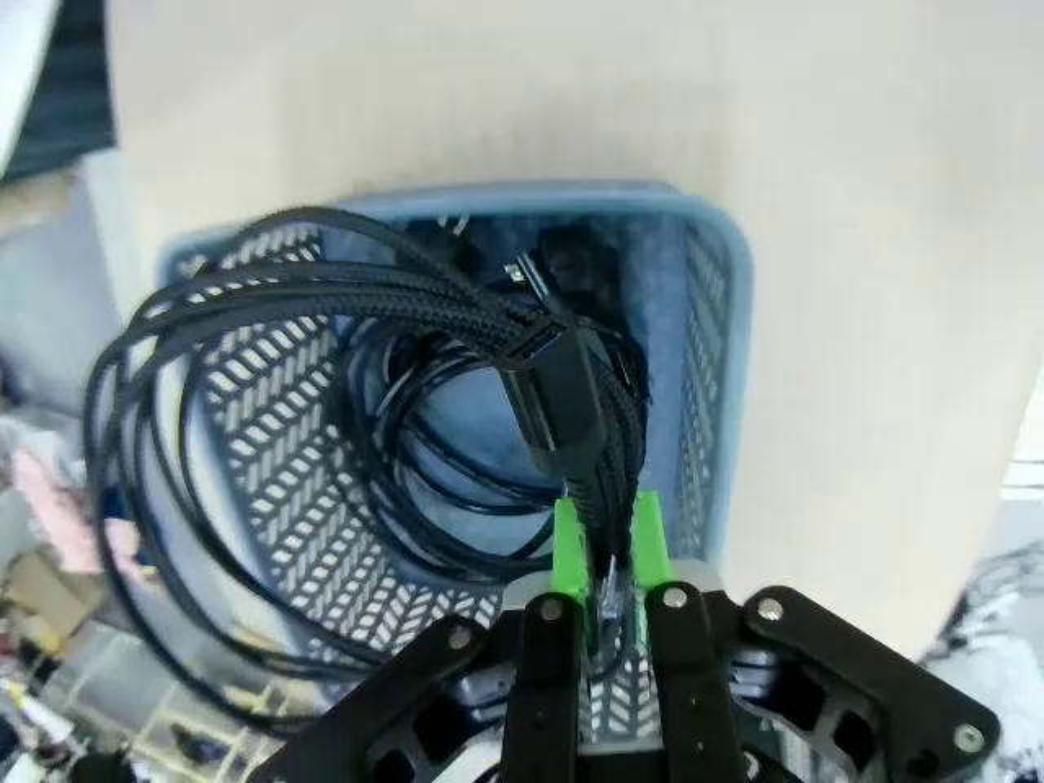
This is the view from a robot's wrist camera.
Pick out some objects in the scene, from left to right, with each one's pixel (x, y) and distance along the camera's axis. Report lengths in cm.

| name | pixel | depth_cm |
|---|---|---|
| pink cloth | [57, 511] | 169.5 |
| blue plastic basket | [687, 273] | 28.6 |

